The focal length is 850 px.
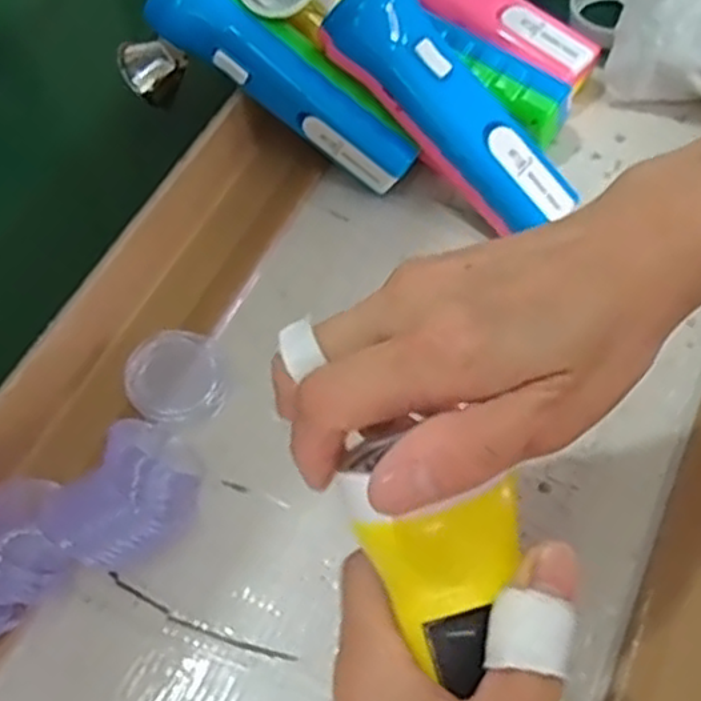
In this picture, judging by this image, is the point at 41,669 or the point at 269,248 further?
the point at 269,248

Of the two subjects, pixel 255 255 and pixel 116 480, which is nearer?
pixel 116 480

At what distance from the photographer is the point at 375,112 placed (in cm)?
44.1

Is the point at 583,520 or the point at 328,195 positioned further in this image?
the point at 328,195

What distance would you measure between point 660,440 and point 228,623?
0.213 metres

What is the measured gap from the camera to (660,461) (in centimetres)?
39.3

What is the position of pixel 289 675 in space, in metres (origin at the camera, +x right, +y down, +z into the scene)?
(-0.025, 0.133, 0.350)

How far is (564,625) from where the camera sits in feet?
0.779

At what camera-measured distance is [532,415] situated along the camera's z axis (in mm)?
228

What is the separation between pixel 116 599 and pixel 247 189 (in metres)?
0.220

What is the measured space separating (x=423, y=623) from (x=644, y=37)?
0.368 m

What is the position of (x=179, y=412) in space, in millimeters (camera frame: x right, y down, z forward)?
(-83, 30, 408)

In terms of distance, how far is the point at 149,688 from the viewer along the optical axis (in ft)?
1.152

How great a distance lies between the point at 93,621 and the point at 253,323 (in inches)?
6.37

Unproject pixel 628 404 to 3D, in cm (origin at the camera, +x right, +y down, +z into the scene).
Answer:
(13.2, 2.5, 40.3)

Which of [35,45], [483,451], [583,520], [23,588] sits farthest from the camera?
[35,45]

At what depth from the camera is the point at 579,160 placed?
49.2cm

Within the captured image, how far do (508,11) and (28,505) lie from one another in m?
0.381

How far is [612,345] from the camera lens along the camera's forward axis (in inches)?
9.26

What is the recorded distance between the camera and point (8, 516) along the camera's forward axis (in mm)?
353

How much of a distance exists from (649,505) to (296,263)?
8.45 inches

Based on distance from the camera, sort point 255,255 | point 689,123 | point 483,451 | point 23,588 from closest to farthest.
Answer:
point 483,451 < point 23,588 < point 255,255 < point 689,123

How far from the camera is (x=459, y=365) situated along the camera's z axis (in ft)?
0.748
